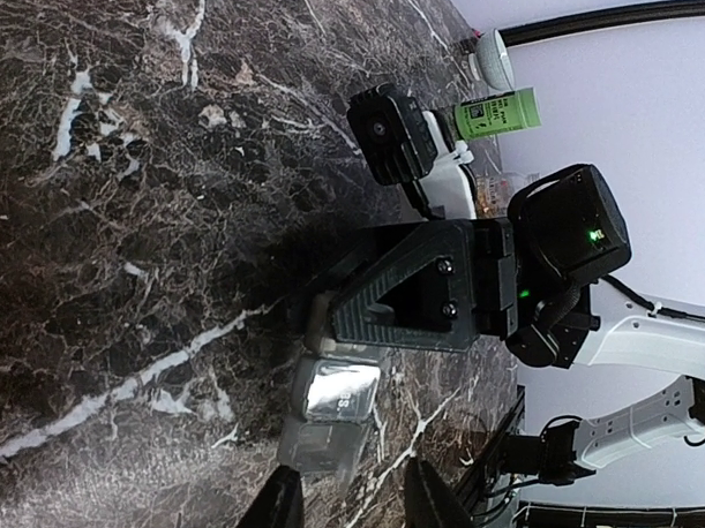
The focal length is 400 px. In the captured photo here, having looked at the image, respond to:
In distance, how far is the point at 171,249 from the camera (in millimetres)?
151

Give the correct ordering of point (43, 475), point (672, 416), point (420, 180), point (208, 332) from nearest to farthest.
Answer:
point (43, 475) < point (208, 332) < point (420, 180) < point (672, 416)

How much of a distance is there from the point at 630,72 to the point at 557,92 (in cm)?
16.7

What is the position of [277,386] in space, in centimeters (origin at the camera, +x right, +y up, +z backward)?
(-3.8, -6.3, -19.4)

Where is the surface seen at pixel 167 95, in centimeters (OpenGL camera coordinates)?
(-8.1, 7.5, -15.1)

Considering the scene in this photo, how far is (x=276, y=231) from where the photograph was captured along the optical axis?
7.98 inches

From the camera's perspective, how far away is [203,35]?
0.166 meters

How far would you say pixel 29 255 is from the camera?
102 mm

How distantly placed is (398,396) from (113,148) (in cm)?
25.6

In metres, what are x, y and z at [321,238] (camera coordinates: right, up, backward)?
(-0.018, 0.015, -0.233)

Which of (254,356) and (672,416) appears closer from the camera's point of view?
(254,356)

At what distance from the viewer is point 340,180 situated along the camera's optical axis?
10.02 inches

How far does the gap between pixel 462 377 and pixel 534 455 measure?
0.750 feet

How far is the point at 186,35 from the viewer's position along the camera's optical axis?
15.8 cm

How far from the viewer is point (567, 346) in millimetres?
272

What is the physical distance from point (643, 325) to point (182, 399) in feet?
1.043

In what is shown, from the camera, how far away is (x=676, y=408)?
1.023 feet

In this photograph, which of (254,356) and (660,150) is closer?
(254,356)

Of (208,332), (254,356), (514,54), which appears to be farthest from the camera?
(514,54)

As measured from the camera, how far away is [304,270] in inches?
8.59

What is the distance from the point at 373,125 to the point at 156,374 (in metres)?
0.157

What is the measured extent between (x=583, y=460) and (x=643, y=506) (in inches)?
16.69

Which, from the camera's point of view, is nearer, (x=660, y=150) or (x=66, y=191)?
(x=66, y=191)
